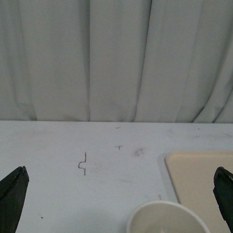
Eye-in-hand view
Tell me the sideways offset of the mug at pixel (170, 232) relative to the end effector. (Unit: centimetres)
Right: 9.7 cm
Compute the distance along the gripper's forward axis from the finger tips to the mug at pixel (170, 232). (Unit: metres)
0.121 m
